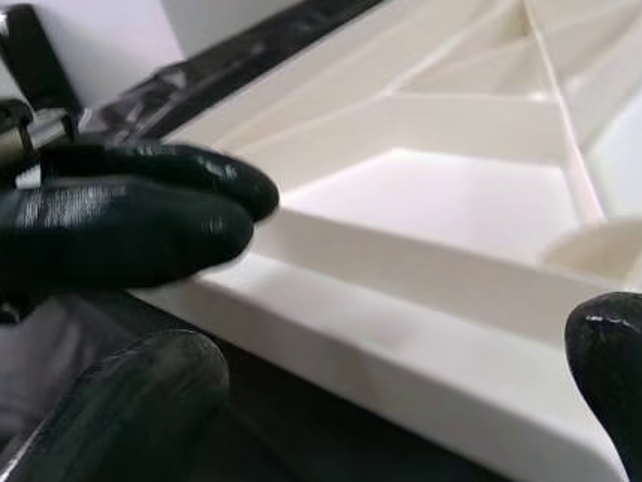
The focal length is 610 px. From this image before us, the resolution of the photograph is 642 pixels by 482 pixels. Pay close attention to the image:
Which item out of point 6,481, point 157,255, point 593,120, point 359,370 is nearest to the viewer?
point 6,481

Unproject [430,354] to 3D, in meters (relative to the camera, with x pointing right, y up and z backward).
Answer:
(0.031, -0.032, -0.168)

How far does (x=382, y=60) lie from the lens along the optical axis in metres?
0.37

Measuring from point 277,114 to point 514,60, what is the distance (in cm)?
13.3

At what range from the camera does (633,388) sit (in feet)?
0.26

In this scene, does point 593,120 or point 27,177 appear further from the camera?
point 593,120

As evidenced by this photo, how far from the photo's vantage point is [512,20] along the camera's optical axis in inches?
15.76

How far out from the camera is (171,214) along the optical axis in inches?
4.99

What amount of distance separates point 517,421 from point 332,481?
2.10 inches

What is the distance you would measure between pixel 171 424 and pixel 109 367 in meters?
0.01

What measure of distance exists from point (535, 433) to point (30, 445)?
116mm

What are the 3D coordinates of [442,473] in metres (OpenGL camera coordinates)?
(0.033, -0.062, -0.158)

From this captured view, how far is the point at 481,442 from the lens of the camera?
155mm

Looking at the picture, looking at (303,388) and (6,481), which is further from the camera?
(303,388)

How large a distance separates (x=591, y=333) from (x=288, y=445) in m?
0.11

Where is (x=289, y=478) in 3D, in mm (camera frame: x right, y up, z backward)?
(-9, -67, -168)

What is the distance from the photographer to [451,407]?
15.9cm

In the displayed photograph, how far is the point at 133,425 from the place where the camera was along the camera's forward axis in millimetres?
69

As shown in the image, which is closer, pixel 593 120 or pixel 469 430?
pixel 469 430

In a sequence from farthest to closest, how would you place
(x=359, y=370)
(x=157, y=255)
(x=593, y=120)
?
1. (x=593, y=120)
2. (x=359, y=370)
3. (x=157, y=255)

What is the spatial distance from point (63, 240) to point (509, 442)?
0.378 ft

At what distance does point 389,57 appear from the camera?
1.225ft

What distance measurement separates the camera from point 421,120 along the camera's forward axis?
28.4 cm
